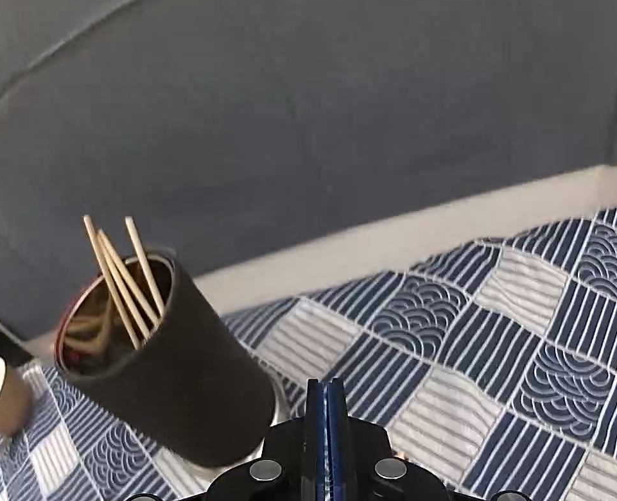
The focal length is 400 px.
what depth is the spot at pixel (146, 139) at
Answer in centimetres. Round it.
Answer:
34 centimetres
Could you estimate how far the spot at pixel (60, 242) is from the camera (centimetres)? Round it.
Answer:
41 centimetres
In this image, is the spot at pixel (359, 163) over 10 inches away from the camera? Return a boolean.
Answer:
true
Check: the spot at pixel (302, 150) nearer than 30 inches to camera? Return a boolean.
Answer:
true
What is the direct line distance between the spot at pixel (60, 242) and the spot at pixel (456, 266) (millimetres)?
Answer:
442 millimetres
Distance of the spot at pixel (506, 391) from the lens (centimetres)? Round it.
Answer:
26 centimetres
